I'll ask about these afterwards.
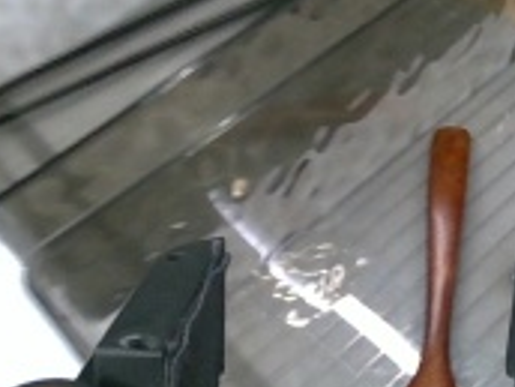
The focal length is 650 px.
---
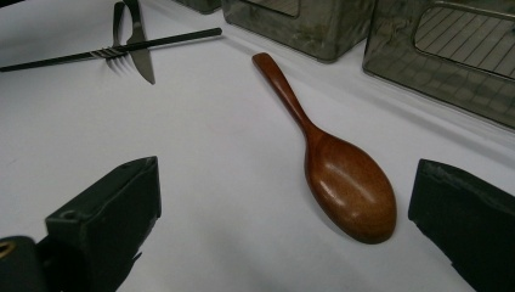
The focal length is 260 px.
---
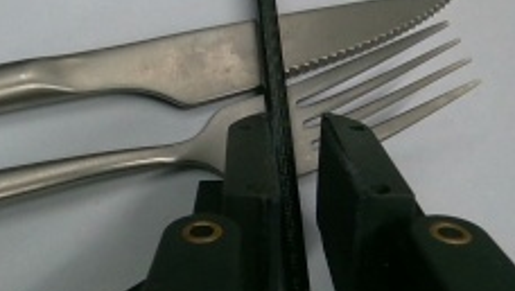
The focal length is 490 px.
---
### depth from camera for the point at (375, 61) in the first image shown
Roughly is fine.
228mm

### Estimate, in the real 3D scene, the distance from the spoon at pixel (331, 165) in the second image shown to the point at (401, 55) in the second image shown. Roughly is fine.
104mm

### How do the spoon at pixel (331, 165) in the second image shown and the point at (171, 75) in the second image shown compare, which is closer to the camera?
the spoon at pixel (331, 165) in the second image shown

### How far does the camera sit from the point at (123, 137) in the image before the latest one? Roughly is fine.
197mm

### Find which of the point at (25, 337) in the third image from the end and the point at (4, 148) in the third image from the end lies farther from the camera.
the point at (4, 148) in the third image from the end

